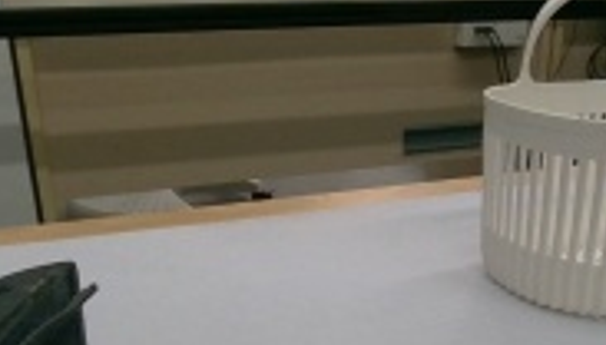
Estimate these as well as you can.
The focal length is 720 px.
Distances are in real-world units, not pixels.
[INFO] distance from pixel (392,240) to pixel (124,137): 111.8 cm
[INFO] distance from pixel (491,101) to pixel (495,243): 7.5 cm
[INFO] distance from pixel (177,61) to pixel (236,223): 103.3 cm
[INFO] pixel (491,101) z-depth: 36.8 cm
[INFO] less depth (pixel (236,223) vs pixel (438,330)): pixel (438,330)
[INFO] pixel (392,240) range from camera: 45.9 cm
[INFO] depth reading for pixel (177,61): 147.4 cm
